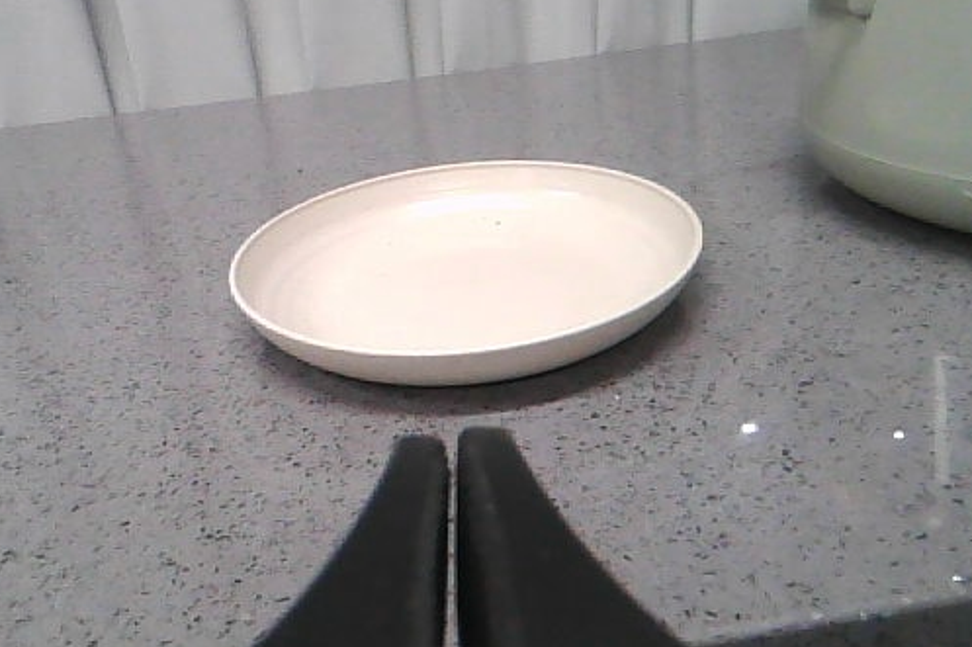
the cream plate horizontal side vs hand: right
camera depth of the cream plate (centimeters): 42
